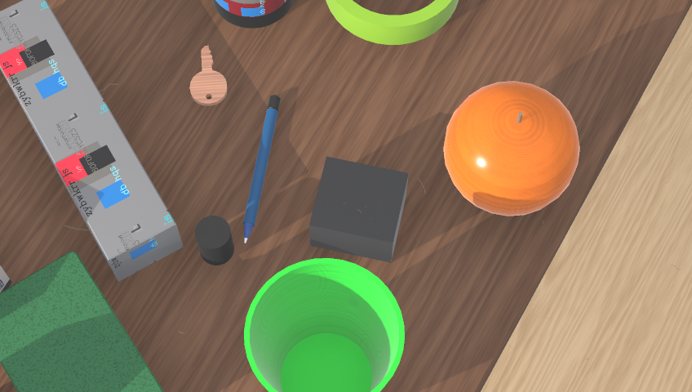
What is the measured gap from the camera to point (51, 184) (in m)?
0.855

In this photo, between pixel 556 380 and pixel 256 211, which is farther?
pixel 556 380

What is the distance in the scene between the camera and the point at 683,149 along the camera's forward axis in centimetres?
186.7

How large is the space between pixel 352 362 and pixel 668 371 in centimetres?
103.4

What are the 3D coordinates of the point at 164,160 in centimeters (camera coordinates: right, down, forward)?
(-11.7, -2.3, 86.2)

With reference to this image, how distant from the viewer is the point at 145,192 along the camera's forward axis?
809 millimetres

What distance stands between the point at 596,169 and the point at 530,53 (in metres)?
0.092

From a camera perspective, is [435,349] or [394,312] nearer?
[394,312]

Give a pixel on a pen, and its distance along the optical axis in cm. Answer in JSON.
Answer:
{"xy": [261, 165], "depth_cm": 85.2}

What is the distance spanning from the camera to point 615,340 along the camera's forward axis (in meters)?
1.760

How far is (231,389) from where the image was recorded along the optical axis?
80.3 centimetres

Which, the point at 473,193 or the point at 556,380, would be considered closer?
the point at 473,193

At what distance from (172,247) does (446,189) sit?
17.7cm

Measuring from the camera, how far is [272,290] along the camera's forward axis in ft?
2.418

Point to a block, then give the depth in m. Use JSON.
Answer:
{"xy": [358, 209], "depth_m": 0.811}

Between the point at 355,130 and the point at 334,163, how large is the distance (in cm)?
5.4

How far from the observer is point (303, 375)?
31.60 inches

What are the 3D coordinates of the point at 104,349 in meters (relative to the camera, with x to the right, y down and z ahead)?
(-0.139, 0.088, 0.774)

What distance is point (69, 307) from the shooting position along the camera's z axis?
2.570 ft
